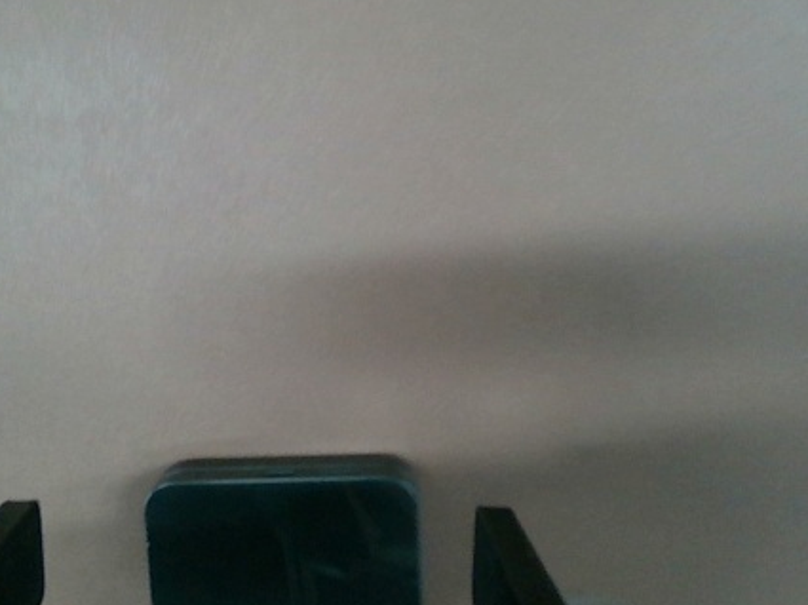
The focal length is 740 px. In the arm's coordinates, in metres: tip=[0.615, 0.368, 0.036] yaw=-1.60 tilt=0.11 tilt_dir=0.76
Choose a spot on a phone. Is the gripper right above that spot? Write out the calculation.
Phone: at (284, 571)
Going straight down, the gripper lands at: (276, 487)
Offset right in the picture ≈ 0.001 m
Offset up in the picture ≈ -0.023 m
Picture right, in the arm's axes = (cos(yaw), sin(yaw)) = (cos(-1.60), sin(-1.60)) = (-0.029, -1.000)
Picture up, in the arm's axes = (-sin(yaw), cos(yaw)) = (1.000, -0.029)
Move = offset right × picture right + offset up × picture up = 0.001 × (-0.029, -1.000) + (-0.023) × (1.000, -0.029) = (-0.023, 0.000) m
New position = tip + move = (0.615, 0.368) + (-0.023, 0.000) = (0.592, 0.368) m
Length of the move = √((-0.023)² + 0.000²) = 0.023 m
Lined up (within 0.02 m)? 0.023 ≥ 0.02, so no
